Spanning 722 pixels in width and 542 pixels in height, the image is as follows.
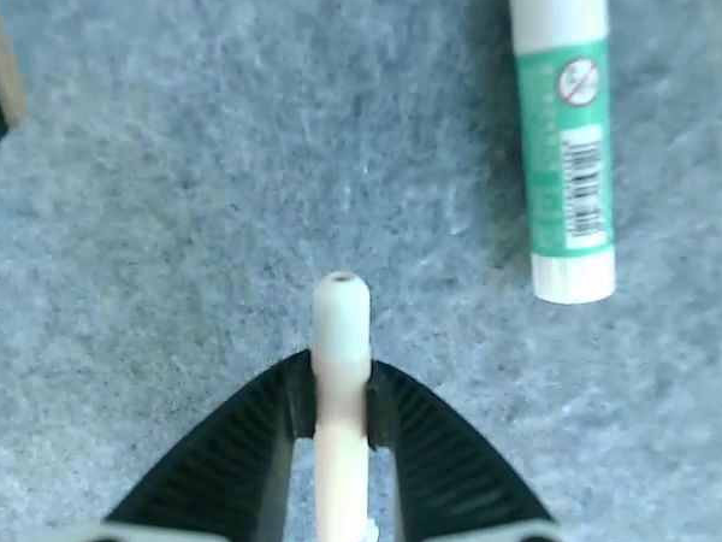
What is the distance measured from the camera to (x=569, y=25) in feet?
0.369

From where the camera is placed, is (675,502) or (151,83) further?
(675,502)

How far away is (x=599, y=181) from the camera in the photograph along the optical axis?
123 millimetres

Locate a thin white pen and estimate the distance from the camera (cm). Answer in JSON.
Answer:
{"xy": [339, 327], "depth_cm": 10.8}

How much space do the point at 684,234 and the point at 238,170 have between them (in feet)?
0.388

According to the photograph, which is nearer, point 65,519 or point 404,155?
point 404,155

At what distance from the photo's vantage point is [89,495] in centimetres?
16.3

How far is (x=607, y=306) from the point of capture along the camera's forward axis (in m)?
0.150

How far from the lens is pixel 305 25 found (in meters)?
0.126

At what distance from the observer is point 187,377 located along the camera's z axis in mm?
153

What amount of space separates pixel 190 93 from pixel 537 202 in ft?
0.284

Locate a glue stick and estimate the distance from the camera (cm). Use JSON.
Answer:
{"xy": [562, 134], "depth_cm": 12.0}

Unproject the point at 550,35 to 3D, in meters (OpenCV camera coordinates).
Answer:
(0.040, -0.050, 0.114)

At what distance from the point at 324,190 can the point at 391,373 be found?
0.050 m

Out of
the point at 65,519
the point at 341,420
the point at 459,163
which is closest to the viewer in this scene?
the point at 341,420

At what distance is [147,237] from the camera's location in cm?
14.1

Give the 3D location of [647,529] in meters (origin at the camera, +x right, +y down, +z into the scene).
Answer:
(0.092, 0.083, 0.174)

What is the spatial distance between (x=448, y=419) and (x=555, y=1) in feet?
0.288

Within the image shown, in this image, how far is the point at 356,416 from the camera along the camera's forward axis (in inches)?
4.60
